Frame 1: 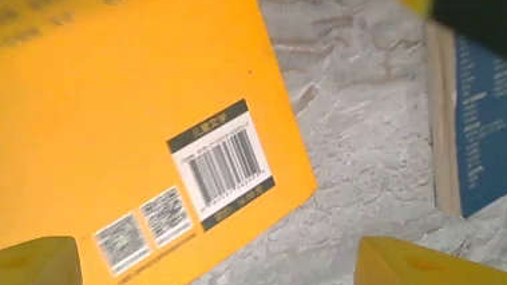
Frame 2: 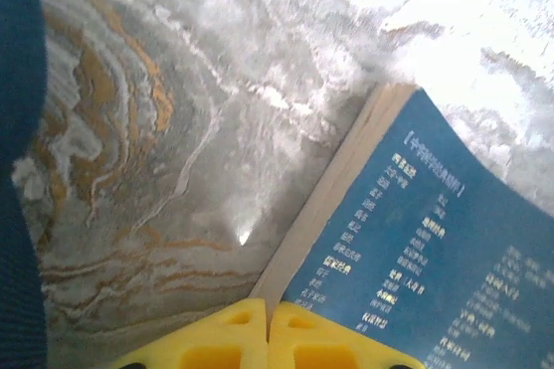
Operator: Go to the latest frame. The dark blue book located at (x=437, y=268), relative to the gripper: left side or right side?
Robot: right
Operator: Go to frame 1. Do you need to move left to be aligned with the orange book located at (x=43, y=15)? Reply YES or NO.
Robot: YES
